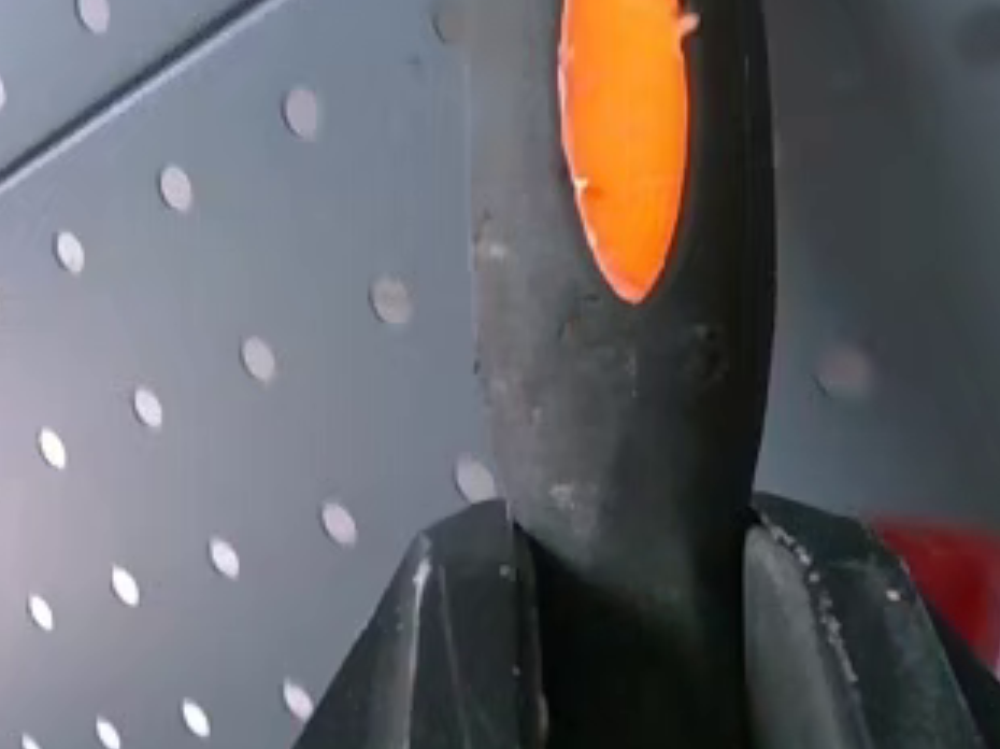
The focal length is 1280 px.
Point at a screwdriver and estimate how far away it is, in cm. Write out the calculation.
Position in the image: (614, 301)
Edges: (499, 465), (753, 460)
Apparent size = sqrt((753 - 499)^2 + (465 - 460)^2) = 254 px
Actual size: about 1.7 cm
Distance from the camera = focal length * actual size / apparent size = 1280 * 1.7 / 254 = 8.6 cm
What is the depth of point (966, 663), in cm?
7.4
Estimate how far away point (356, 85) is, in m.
0.14
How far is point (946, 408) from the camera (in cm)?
11.9
